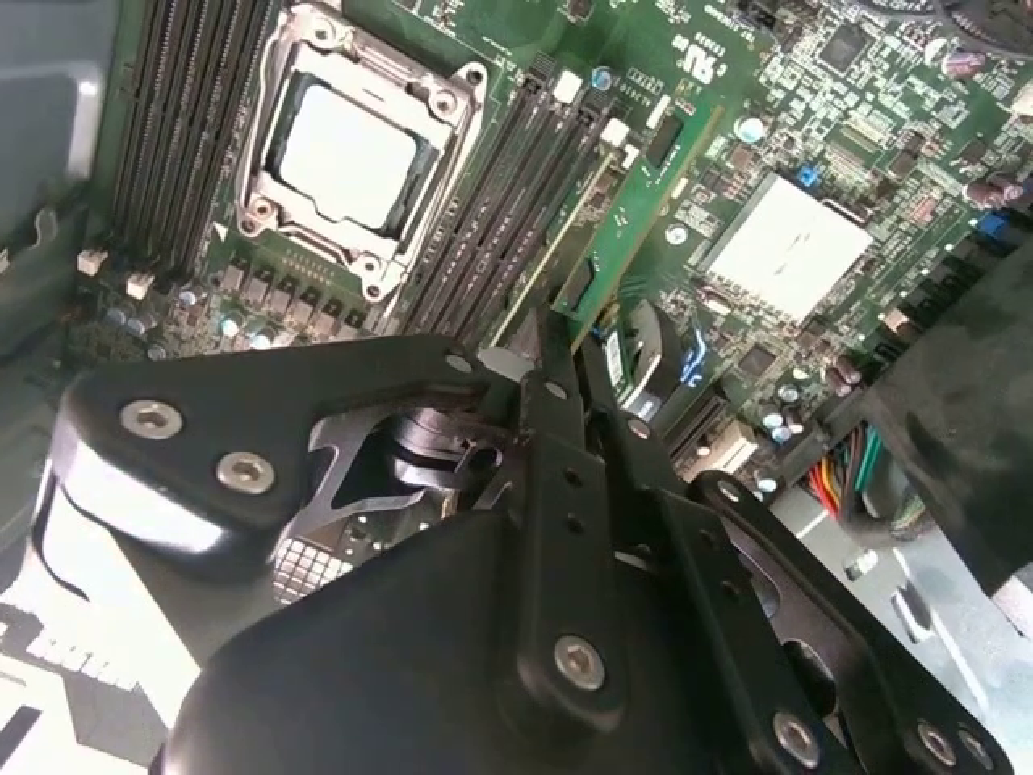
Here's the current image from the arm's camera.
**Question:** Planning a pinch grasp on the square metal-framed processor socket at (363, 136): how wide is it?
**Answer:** Looks like 0.08 m.

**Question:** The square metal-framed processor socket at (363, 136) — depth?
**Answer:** Somewhere near 0.23 m.

